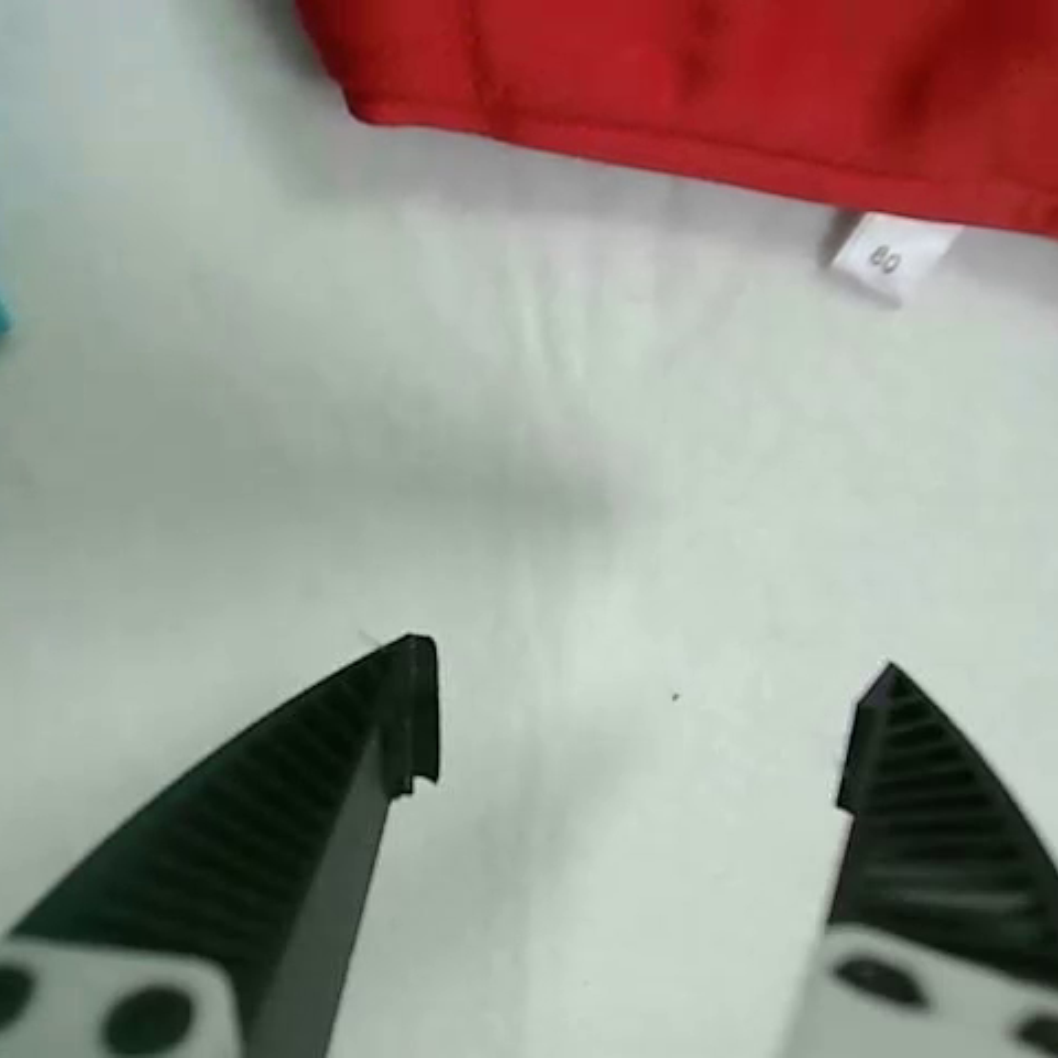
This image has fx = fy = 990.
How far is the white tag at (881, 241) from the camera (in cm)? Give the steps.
True span: about 1.4 cm
Edge pixels: (847, 222), (930, 268)
Span in pixels = sqrt((930 - 847)^2 + (268 - 222)^2) = 95 px
Distance = focal length * true span / span in pixels = 990 * 1.4 / 95 = 14.6 cm
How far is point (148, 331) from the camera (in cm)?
14.6
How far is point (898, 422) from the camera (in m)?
0.155
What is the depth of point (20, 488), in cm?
15.0
